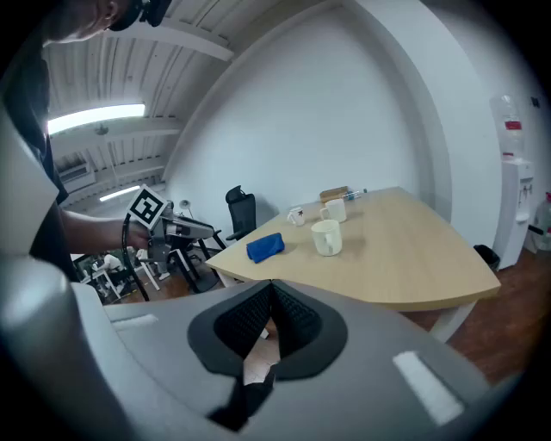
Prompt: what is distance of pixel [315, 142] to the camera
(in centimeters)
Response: 100.7 cm

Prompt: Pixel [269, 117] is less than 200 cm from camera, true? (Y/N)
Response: Y

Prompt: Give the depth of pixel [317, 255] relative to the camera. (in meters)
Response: 0.399 m

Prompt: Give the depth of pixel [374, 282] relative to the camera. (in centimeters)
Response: 21.7 cm

